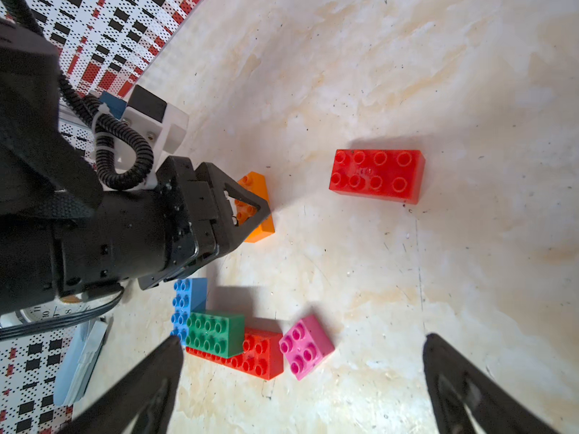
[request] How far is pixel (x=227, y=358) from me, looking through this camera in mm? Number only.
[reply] 242
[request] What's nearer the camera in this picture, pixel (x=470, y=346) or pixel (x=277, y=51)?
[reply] pixel (x=470, y=346)
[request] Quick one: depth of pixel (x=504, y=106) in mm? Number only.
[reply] 151
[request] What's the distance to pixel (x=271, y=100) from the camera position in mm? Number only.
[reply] 287
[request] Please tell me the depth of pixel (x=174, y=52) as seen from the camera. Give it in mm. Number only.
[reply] 477
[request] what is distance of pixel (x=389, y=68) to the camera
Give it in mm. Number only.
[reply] 203
